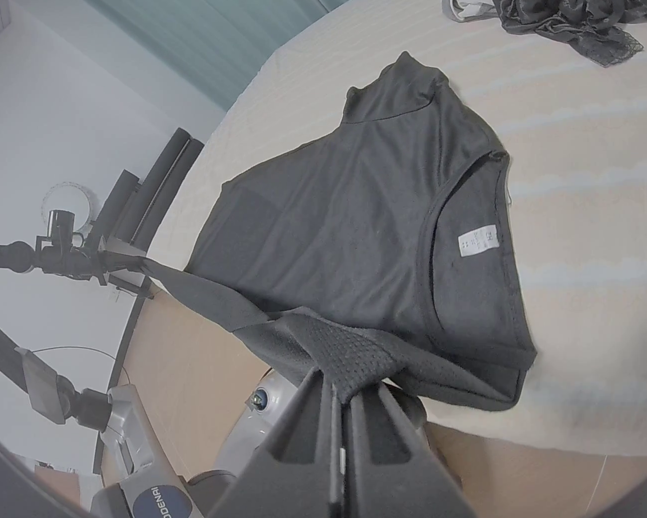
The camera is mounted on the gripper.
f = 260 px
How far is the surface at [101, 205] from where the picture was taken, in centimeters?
190.8 centimeters
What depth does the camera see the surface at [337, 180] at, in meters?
0.328 meters
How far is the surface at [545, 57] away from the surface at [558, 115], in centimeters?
10.6 centimeters
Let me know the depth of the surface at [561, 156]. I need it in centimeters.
15.6 centimeters
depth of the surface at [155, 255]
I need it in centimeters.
86.9 centimeters
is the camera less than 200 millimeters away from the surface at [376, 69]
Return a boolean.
False
